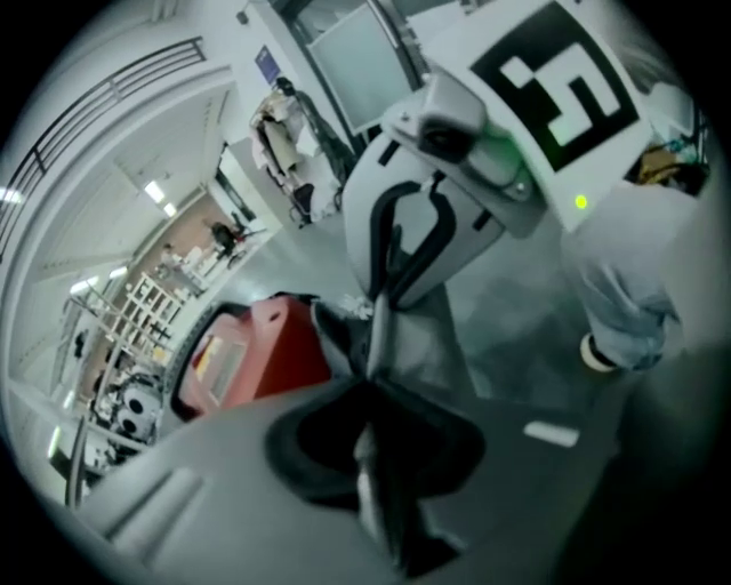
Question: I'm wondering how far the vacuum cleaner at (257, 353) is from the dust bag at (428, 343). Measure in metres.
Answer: 0.139 metres.

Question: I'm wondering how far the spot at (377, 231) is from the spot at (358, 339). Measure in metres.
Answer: 0.090 metres.

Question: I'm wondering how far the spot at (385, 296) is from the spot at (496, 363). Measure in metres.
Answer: 0.466 metres.

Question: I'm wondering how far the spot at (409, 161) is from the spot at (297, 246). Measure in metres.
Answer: 1.645 metres.

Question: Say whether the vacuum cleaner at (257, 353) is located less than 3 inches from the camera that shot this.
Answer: No.

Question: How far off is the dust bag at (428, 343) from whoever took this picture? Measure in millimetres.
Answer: 139 millimetres.

